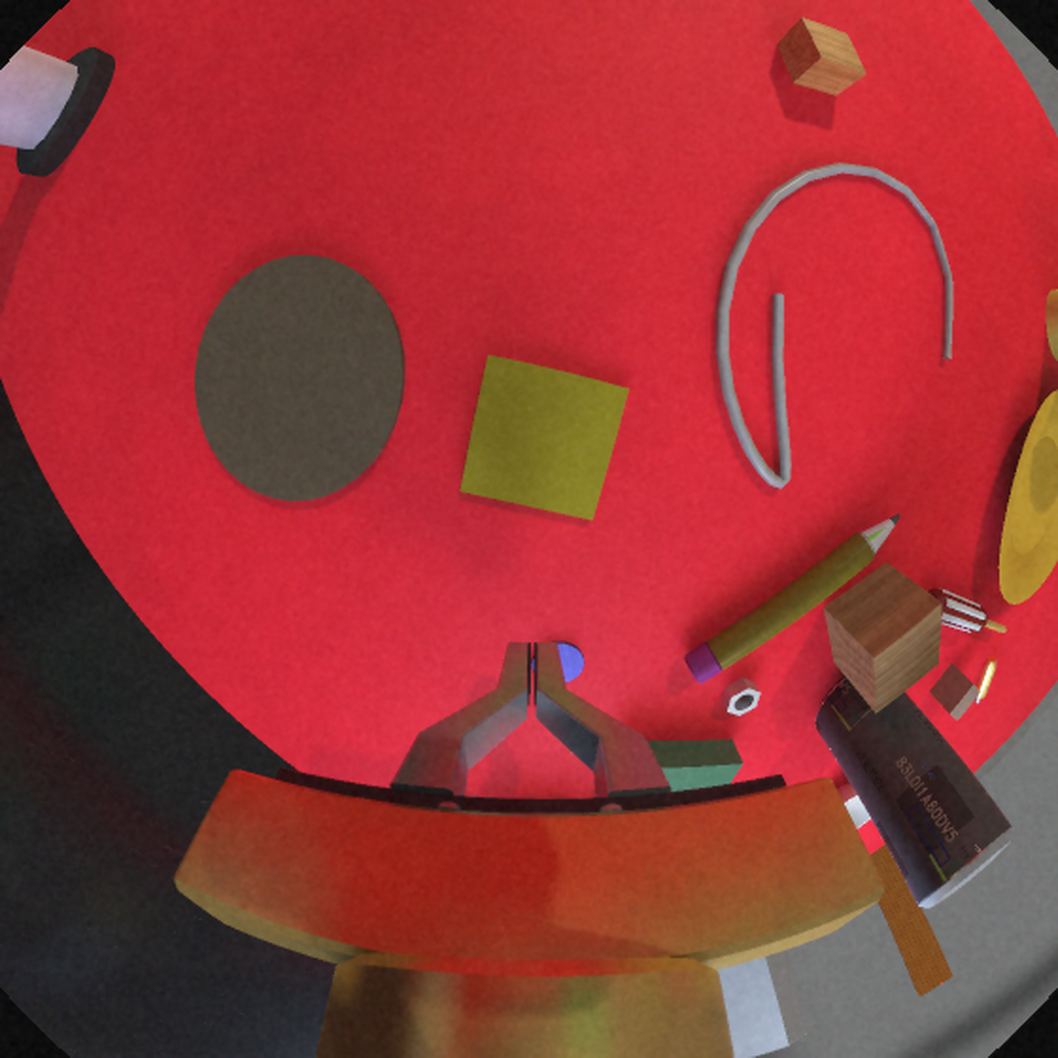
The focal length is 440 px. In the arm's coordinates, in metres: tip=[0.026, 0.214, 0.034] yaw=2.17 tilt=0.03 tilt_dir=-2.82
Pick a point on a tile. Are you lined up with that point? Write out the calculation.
Tile: pixel (543, 437)
Spot straight below the gripper: (532, 611)
Error right in the picture ≈ 0.003 m
Error up in the picture ≈ 0.068 m
Picture right, in the arm's axes = (cos(yaw), sin(yaw)) = (cos(2.17), sin(2.17)) = (-0.564, 0.826)
Picture up, in the arm's axes = (-sin(yaw), cos(yaw)) = (-0.826, -0.564)
Move = error right · picture right + error up · picture up = 0.003 · (-0.564, 0.826) + 0.068 · (-0.826, -0.564) = (-0.058, -0.036) m
Target = tip + move = (0.026, 0.214) + (-0.058, -0.036) = (-0.032, 0.178) m
Distance to move = √((-0.058)² + (-0.036)²) = 0.068 m
Lined up (within 0.02 m)? 0.068 ≥ 0.02, so no
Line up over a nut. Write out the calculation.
Nut: pixel (737, 690)
Spot straight below the gripper: (532, 611)
Error right in the picture ≈ 0.097 m
Error up in the picture ≈ -0.043 m
Picture right, in the arm's axes = (cos(yaw), sin(yaw)) = (cos(2.17), sin(2.17)) = (-0.564, 0.826)
Picture up, in the arm's axes = (-sin(yaw), cos(yaw)) = (-0.826, -0.564)
Move = error right · picture right + error up · picture up = 0.097 · (-0.564, 0.826) + (-0.043) · (-0.826, -0.564) = (-0.019, 0.104) m
Target = tip + move = (0.026, 0.214) + (-0.019, 0.104) = (0.007, 0.318) m
Distance to move = √((-0.019)² + 0.104²) = 0.106 m
Lined up already (within 0.02 m)? 0.106 ≥ 0.02, so no
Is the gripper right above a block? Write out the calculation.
Block: pixel (698, 762)
Spot straight below the gripper: (532, 611)
Error right in the picture ≈ 0.084 m
Error up in the picture ≈ -0.083 m
Picture right, in the arm's axes = (cos(yaw), sin(yaw)) = (cos(2.17), sin(2.17)) = (-0.564, 0.826)
Picture up, in the arm's axes = (-sin(yaw), cos(yaw)) = (-0.826, -0.564)
Move = error right · picture right + error up · picture up = 0.084 · (-0.564, 0.826) + (-0.083) · (-0.826, -0.564) = (0.021, 0.116) m
Target = tip + move = (0.026, 0.214) + (0.021, 0.116) = (0.047, 0.330) m
Distance to move = √(0.021² + 0.116²) = 0.118 m
Lined up (within 0.02 m)? 0.118 ≥ 0.02, so no
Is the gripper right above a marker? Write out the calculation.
Marker: pixel (788, 603)
Spot straight below the gripper: (532, 611)
Error right in the picture ≈ 0.106 m
Error up in the picture ≈ 0.008 m
Picture right, in the arm's axes = (cos(yaw), sin(yaw)) = (cos(2.17), sin(2.17)) = (-0.564, 0.826)
Picture up, in the arm's axes = (-sin(yaw), cos(yaw)) = (-0.826, -0.564)
Move = error right · picture right + error up · picture up = 0.106 · (-0.564, 0.826) + 0.008 · (-0.826, -0.564) = (-0.066, 0.083) m
Target = tip + move = (0.026, 0.214) + (-0.066, 0.083) = (-0.040, 0.297) m
Distance to move = √((-0.066)² + 0.083²) = 0.106 m
Lined up (within 0.02 m)? 0.106 ≥ 0.02, so no
